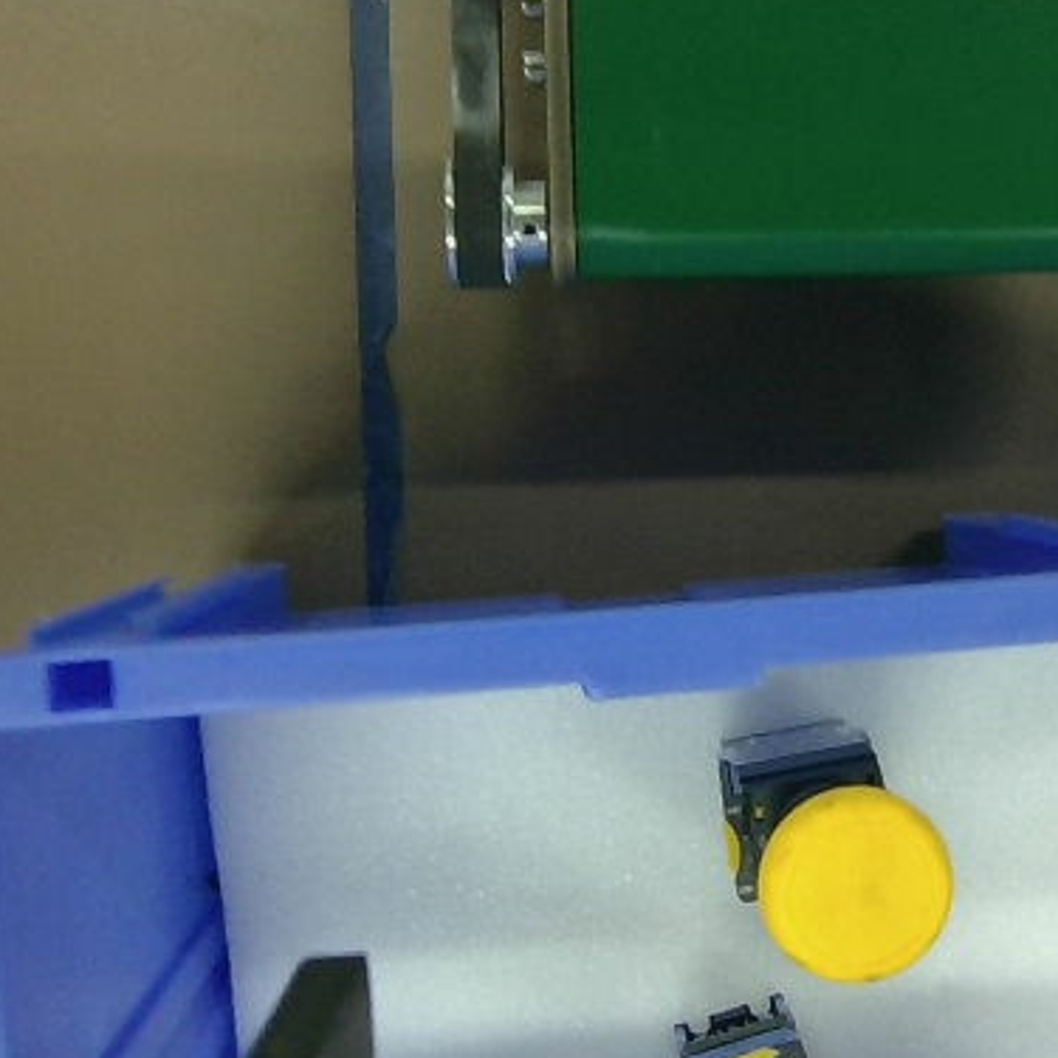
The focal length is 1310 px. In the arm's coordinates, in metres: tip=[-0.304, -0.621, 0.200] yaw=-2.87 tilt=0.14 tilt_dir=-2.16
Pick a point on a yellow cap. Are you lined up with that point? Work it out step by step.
Yellow cap: at (859, 884)
Spot straight below the gripper: (643, 725)
Offset right in the image ≈ 0.037 m
Offset up in the image ≈ -0.021 m
Image right, in the arm's axes = (cos(yaw), sin(yaw)) = (cos(-2.87), sin(-2.87)) = (-0.963, -0.268)
Image up, in the arm's axes = (-sin(yaw), cos(yaw)) = (0.268, -0.963)
Move = offset right * image right + offset up * image up = 0.037 * (-0.963, -0.268) + (-0.021) * (0.268, -0.963) = (-0.041, 0.010) m
Goal = tip + move = (-0.304, -0.621) + (-0.041, 0.010) = (-0.345, -0.611) m
Distance to move = sqrt((-0.041)^2 + 0.010^2) = 0.042 m
Lined up (within 0.02 m)? 0.042 >= 0.02, so no
